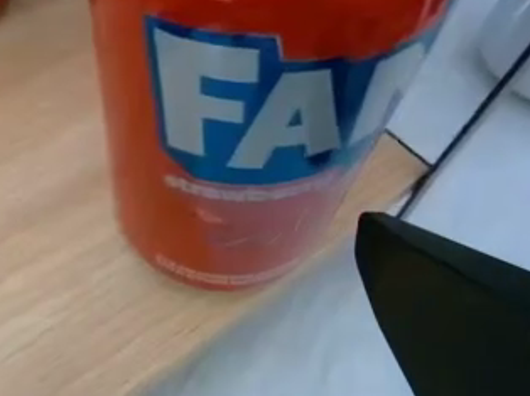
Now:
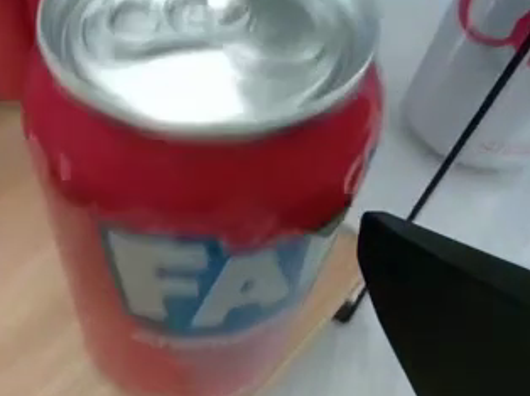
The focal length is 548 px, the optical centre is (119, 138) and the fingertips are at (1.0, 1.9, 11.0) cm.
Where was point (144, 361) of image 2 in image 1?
[172, 219]
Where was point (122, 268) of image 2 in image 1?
[163, 77]
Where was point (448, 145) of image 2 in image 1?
[504, 69]
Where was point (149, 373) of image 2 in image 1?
[175, 234]
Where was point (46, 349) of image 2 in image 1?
[75, 213]
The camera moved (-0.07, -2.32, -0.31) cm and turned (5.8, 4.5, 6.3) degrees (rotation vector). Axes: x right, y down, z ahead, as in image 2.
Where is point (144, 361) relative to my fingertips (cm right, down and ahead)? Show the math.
Match in image 1: (172, 219)
Lens distortion: small
Corrected for the turn = (172, 219) rotated by (-5.8, -4.5, -6.3) degrees = (141, 272)
Parallax in y = 272 - 361 = -89 px
Pixels from centre = 272 - 138 = 134 px
Depth = (focal length × move down - pixels from centre × move ahead) / parallax = (548 × (-2.32) - 134 × (-0.31)) / (-89) = (-1271.36 - (-41.54)) / (-89) = -1229.82 / (-89) = 13.8 cm
Right of the camera = (x - centre x) × depth / focal length = (144 - 119) × 13.8 / 548 = 0.6 cm
Down from the camera = (y - centre y) × depth / focal length = (361 - 138) × 13.8 / 548 = 5.6 cm
From the fingertips = (right, down, depth) - fingertips = (0.6, 5.6, 13.8) - (1.0, 1.9, 11.0) = (-0.4, 3.7, 2.8) cm
Between the fingers? no
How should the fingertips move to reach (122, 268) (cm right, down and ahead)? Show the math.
Match in image 1: (163, 77)
Lens distortion: small
Corrected for the turn = (163, 77) rotated by (-5.8, -4.5, -6.3) degrees = (116, 131)
Parallax in y = 131 - 268 = -137 px
Pixels from centre = 131 - 138 = -7 px
Depth = (focal length × move down - pixels from centre × move ahead) / parallax = (548 × (-2.32) - (-7) × (-0.31)) / (-137) = (-1271.36 - 2.17) / (-137) = -1273.53 / (-137) = 9.3 cm
Right of the camera = (x - centre x) × depth / focal length = (122 - 119) × 9.3 / 548 = 0.1 cm
Down from the camera = (y - centre y) × depth / focal length = (268 - 138) × 9.3 / 548 = 2.2 cm
From the fingertips = (right, down, depth) - fingertips = (0.1, 2.2, 9.3) - (1.0, 1.9, 11.0) = (-0.9, 0.3, -1.7) cm
Between the fingers? yes
